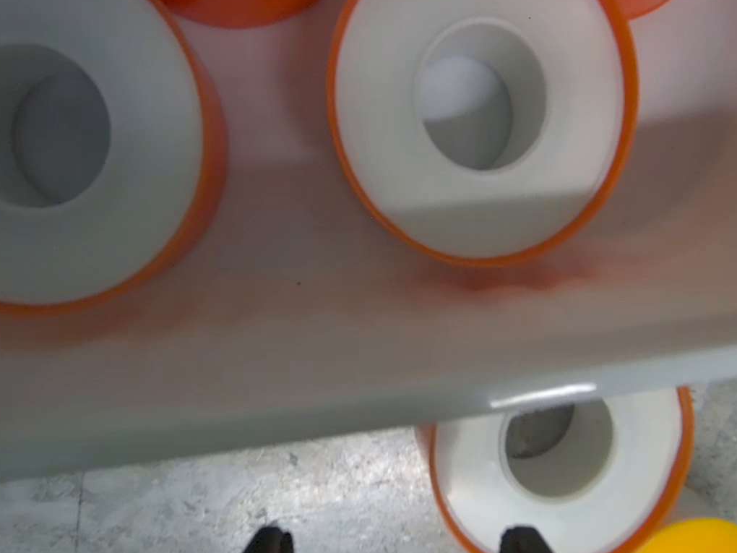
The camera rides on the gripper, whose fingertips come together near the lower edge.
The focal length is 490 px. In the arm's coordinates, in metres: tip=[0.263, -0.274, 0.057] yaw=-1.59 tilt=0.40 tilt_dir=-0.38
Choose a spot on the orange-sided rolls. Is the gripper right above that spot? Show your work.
Orange-sided rolls: at (11, 114)
Spot straight below the gripper: (371, 430)
Gap right in the image ≈ -0.086 m
Gap up in the image ≈ 0.083 m
Image right, in the arm's axes = (cos(yaw), sin(yaw)) = (cos(-1.59), sin(-1.59)) = (-0.019, -1.000)
Image up, in the arm's axes = (-sin(yaw), cos(yaw)) = (1.000, -0.019)
Move = gap right × image right + gap up × image up = -0.086 × (-0.019, -1.000) + 0.083 × (1.000, -0.019) = (0.085, 0.084) m
Target = tip + move = (0.263, -0.274) + (0.085, 0.084) = (0.348, -0.190) m
Length of the move = √(0.085² + 0.084²) = 0.120 m
Lined up (within 0.02 m)? 0.120 ≥ 0.02, so no
